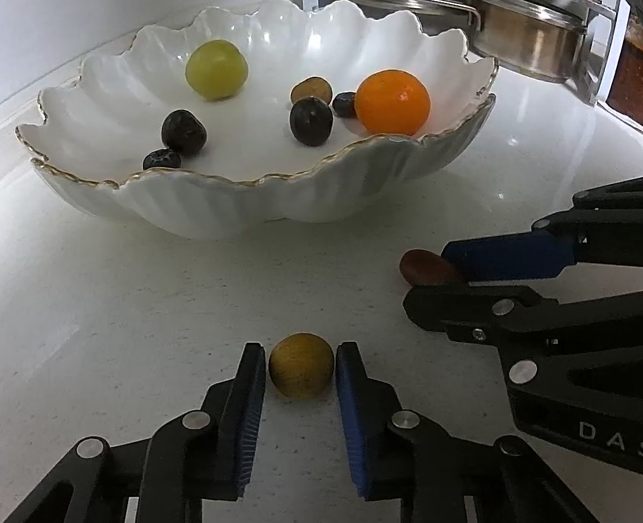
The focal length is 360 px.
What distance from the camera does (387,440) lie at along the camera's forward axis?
0.074 metres

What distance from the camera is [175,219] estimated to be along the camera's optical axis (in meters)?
0.112

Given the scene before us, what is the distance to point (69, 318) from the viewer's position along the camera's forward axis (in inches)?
5.46

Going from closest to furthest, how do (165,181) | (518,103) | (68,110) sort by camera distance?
(165,181) < (68,110) < (518,103)

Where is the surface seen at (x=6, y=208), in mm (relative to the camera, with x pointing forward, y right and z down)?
(197, -246, -42)

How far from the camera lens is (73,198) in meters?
0.114

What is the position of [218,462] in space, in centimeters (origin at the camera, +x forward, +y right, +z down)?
(6.6, -2.2, 4.3)

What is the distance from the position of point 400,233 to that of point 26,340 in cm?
19.5

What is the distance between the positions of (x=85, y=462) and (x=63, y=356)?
0.097 meters

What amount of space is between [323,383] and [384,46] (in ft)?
0.846

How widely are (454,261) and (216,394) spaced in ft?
0.348

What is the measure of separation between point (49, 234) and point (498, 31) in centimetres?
48.2

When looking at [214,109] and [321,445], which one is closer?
[321,445]

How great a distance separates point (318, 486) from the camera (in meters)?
0.100

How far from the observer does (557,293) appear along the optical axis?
146 millimetres

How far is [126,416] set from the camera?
112 millimetres

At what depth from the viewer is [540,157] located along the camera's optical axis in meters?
0.220

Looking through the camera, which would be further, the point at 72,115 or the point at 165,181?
the point at 72,115

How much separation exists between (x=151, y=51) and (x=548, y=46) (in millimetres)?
420

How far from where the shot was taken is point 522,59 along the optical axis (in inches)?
12.86

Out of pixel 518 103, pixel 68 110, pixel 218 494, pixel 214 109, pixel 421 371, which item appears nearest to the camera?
pixel 218 494

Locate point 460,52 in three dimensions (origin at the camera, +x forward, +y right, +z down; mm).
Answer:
(189, 92, -134)

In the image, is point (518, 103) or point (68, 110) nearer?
point (68, 110)
